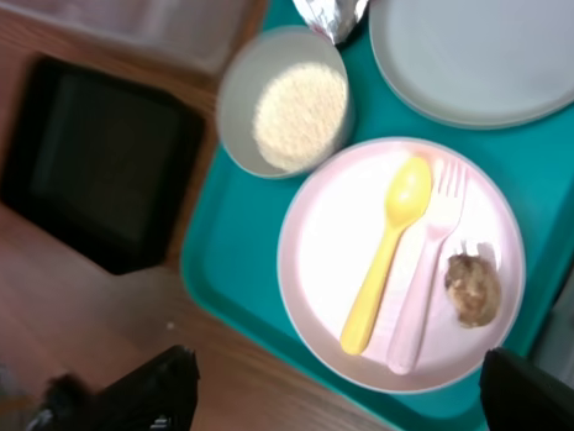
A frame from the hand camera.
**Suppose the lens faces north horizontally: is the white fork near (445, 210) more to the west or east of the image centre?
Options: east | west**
east

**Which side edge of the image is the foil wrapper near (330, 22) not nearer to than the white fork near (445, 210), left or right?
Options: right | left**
right

